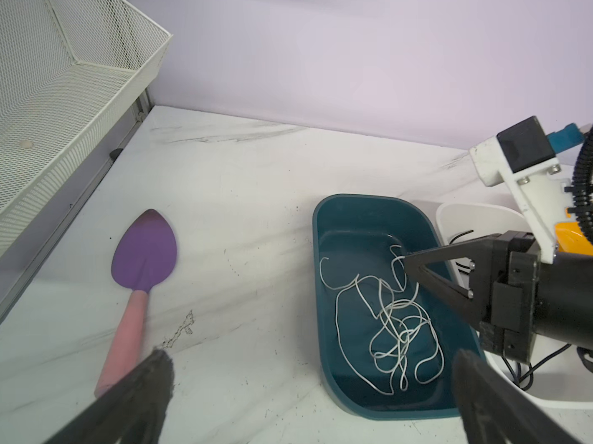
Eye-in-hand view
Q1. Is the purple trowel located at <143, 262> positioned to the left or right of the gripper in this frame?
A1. For the purple trowel located at <143, 262>, it's left.

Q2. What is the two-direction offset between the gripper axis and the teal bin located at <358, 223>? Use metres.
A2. You'd move 0.067 m right and 0.118 m down.

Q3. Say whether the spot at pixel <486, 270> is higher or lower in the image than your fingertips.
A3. The spot at pixel <486, 270> is higher in the image.

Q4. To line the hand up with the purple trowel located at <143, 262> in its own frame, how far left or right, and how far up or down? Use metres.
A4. Move 0.206 m left and 0.122 m down.

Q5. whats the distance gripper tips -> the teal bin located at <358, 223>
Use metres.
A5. I'd put it at 0.331 m.

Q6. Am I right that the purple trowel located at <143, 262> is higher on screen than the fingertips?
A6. Yes.

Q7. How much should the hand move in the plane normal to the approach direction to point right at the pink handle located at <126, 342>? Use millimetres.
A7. You'd move 177 mm left and 140 mm down.

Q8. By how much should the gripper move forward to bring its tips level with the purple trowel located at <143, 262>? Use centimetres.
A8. 22.1 cm in the pointing direction.

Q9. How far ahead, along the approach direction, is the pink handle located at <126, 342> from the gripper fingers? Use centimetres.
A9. About 12.7 cm, forward only.

